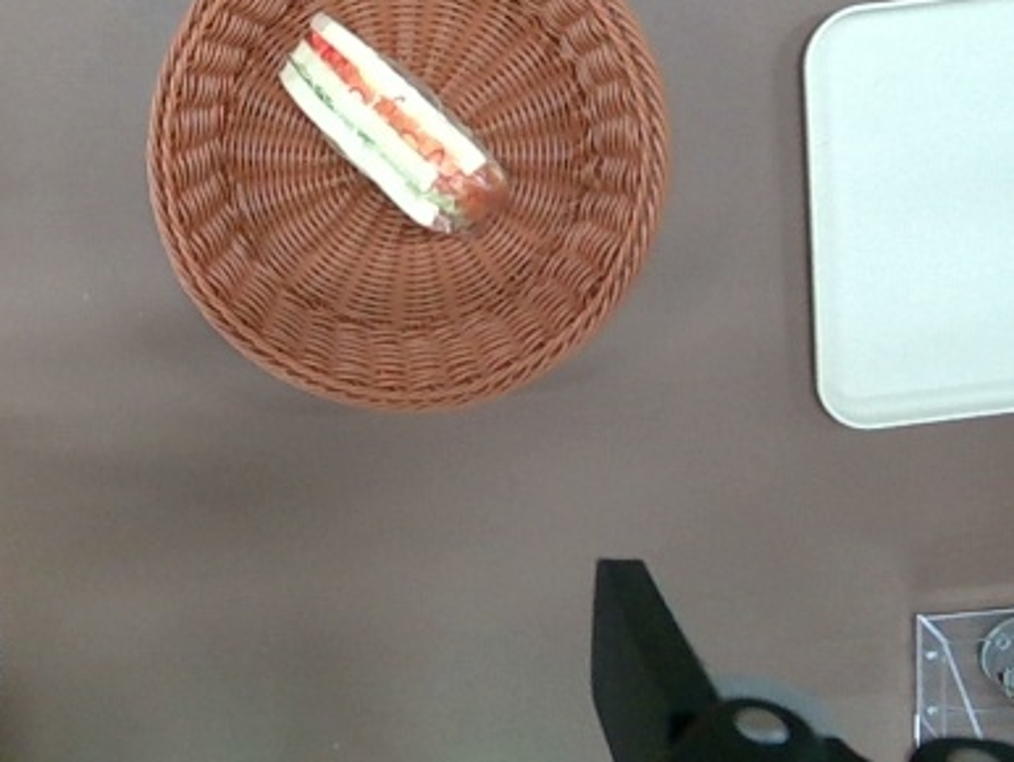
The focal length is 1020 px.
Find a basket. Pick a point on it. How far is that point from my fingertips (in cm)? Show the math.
Where the fingertips would meet: at (302, 574), depth ≈ 16.3 cm
Basket: at (374, 311), depth ≈ 63.6 cm
Ahead = object depth - fingertip depth = 63.6 - 16.3 = 47.3 cm
Right of the fingertips ≈ 1.0 cm
Down from the fingertips ≈ -1.3 cm
Total distance = √(ahead² + right² + down²) = √(47.3² + 1.0² + (-1.3)²) = 47.3 cm
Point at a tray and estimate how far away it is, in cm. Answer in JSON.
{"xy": [1010, 140], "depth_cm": 62.3}
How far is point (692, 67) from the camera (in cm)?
61.8
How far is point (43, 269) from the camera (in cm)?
64.3
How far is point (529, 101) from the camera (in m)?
0.611
